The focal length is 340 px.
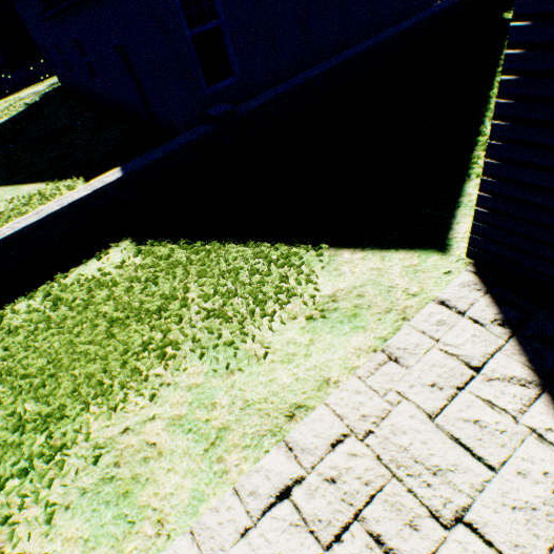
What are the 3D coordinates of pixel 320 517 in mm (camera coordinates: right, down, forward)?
(284, 1646, 2467)

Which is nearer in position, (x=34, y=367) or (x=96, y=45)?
(x=34, y=367)

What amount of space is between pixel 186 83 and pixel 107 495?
307 inches

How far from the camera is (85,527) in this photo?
8.85ft

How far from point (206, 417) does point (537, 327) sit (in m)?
2.99

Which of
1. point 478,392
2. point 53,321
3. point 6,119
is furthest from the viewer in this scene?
point 6,119

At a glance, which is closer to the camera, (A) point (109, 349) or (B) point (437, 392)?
(B) point (437, 392)

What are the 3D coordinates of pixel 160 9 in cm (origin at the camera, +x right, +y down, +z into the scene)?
(-239, -547, 636)

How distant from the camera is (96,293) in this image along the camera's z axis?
15.0 feet

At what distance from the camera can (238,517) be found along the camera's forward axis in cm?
255

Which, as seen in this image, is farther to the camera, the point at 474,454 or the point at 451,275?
the point at 451,275

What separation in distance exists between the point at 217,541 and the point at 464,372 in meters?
2.28

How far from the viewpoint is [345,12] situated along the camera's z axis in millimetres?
9053

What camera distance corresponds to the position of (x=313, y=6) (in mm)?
8398

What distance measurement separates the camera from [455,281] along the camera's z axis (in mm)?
3576

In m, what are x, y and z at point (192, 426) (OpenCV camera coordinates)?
(-0.77, 1.33, 3.08)

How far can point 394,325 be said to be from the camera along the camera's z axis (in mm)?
3371

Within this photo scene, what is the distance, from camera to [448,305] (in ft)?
11.2

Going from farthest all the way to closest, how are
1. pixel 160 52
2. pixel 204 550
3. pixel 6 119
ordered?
pixel 6 119
pixel 160 52
pixel 204 550

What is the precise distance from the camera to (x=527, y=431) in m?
2.58

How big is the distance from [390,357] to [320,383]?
2.20 feet

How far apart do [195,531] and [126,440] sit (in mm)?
1026

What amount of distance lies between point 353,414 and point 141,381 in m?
2.12
